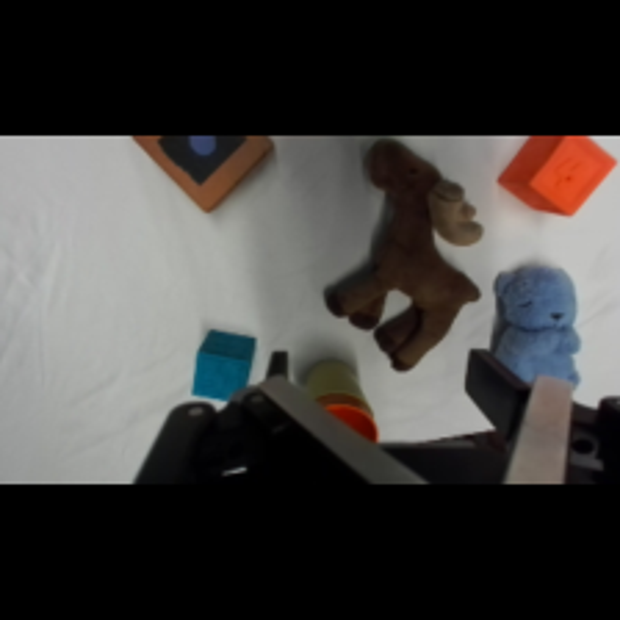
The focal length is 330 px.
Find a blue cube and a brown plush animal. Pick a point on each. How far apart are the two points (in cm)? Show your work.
Blue cube: at (225, 363), depth ≈ 35.5 cm
Brown plush animal: at (408, 256), depth ≈ 31.2 cm
Gap across the image ≈ 21.1 cm
Depth gap = 35.5 - 31.2 = 4.3 cm
Total distance = sqrt(gap across the image^2 + depth gap^2) = sqrt(21.1^2 + 4.3^2) = 21.5 cm
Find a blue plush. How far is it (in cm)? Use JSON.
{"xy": [538, 322], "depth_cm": 33.6}
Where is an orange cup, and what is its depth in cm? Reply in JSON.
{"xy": [339, 394], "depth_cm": 33.3}
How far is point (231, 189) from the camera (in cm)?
30.5
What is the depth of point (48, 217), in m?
0.342
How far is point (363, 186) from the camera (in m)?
0.339
